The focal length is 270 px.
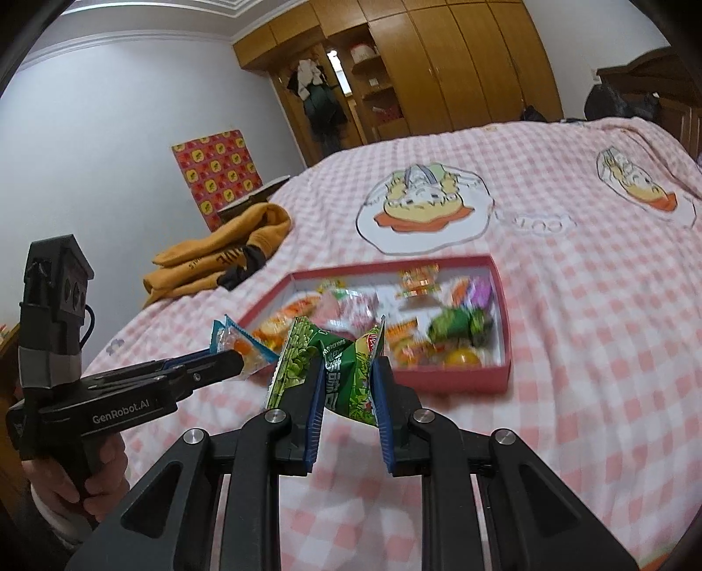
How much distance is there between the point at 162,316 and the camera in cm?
50.2

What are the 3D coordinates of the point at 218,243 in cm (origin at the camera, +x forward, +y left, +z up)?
(57.9, 31.4, 12.2)

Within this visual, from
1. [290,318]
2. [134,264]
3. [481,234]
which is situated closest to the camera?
[290,318]

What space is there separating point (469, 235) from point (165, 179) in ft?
6.62

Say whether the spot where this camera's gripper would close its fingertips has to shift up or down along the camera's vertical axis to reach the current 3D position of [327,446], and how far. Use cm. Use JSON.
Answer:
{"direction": "down", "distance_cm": 7.7}

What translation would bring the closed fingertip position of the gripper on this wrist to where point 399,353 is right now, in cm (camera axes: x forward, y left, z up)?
(7.8, -3.7, -1.0)

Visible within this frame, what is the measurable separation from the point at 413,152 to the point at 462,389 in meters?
0.66

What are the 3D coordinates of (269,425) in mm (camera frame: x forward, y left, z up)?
(69, 24, -38)

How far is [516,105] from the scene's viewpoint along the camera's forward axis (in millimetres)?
1704

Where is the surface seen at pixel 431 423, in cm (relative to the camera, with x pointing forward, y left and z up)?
(7.1, -2.4, -3.8)

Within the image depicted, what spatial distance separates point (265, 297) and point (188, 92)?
8.254 feet

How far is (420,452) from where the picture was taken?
0.209 feet

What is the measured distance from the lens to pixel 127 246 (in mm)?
1239

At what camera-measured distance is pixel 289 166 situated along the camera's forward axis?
2.96 metres

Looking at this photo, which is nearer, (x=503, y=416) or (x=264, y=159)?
(x=503, y=416)

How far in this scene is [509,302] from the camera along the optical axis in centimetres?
24.3

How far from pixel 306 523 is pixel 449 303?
223mm

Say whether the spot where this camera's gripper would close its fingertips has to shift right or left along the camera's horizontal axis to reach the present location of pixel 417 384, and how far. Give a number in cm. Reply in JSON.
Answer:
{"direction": "right", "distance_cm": 4.7}

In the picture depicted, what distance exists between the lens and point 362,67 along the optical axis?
2200mm

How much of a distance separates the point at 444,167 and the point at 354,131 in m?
2.64

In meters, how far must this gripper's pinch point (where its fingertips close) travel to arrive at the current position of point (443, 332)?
0.10

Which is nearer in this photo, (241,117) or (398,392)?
(398,392)

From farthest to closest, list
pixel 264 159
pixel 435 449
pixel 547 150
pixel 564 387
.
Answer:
pixel 264 159 > pixel 547 150 > pixel 564 387 > pixel 435 449

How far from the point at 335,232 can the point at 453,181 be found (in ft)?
0.93

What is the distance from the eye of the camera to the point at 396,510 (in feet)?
0.41

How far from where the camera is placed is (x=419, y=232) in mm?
426

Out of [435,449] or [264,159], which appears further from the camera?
[264,159]
